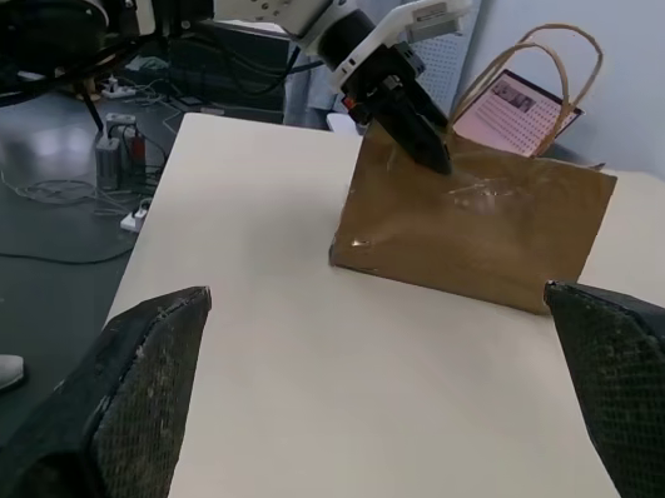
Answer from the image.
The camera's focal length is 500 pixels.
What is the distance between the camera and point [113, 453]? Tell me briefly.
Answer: About 2.4 inches from the camera.
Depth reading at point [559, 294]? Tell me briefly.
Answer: Approximately 3.9 inches.
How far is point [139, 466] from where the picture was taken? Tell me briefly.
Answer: I'd say 2.6 inches.
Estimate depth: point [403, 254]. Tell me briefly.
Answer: Somewhere near 16.0 inches.
